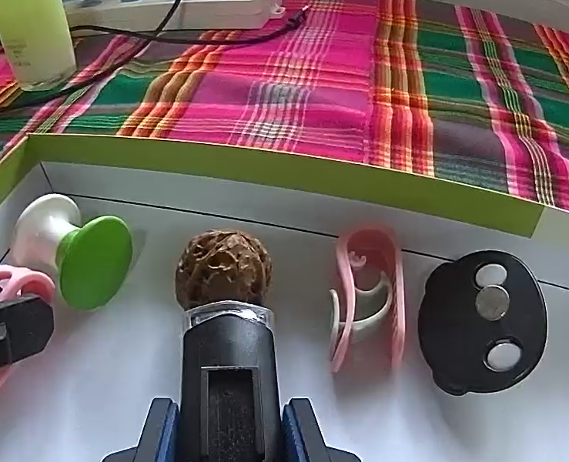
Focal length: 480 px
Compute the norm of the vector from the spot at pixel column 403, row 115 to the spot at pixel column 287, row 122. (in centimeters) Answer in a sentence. From the spot at pixel column 403, row 115 to the spot at pixel column 287, row 122 it is 6.0 centimeters.
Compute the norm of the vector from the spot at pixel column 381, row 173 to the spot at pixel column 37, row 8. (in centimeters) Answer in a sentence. From the spot at pixel column 381, row 173 to the spot at pixel column 37, row 8 it is 25.2 centimeters.
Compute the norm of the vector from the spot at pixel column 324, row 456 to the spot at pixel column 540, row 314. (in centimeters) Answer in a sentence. From the spot at pixel column 324, row 456 to the spot at pixel column 540, row 314 it is 7.8 centimeters.
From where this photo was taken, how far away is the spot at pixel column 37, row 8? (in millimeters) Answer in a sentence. The estimated depth of the spot at pixel column 37, row 8 from the camera is 258 millimeters.
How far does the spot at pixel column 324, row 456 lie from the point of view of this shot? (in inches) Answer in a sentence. Along the camera's viewing axis, the spot at pixel column 324, row 456 is 3.5 inches out.
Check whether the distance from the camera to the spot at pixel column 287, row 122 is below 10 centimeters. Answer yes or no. no
